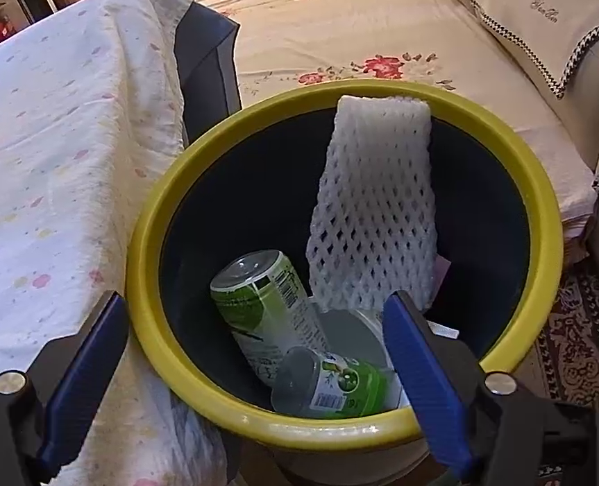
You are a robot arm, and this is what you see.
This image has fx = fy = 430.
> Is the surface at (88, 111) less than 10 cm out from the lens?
No.
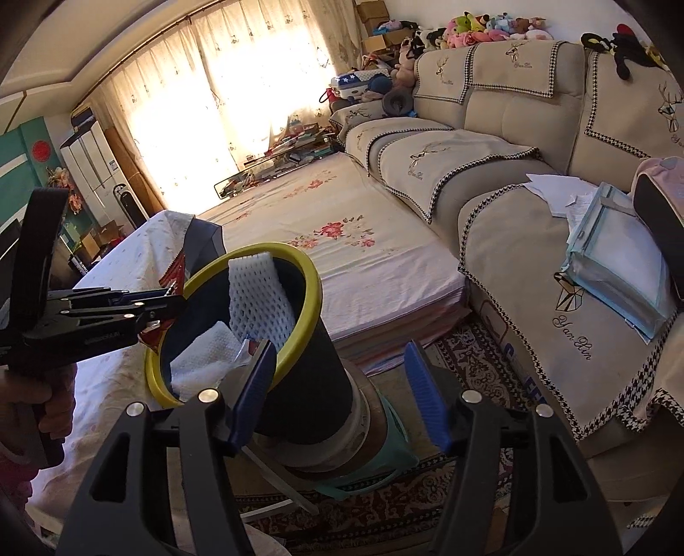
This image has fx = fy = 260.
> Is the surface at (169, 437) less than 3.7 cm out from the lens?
No.
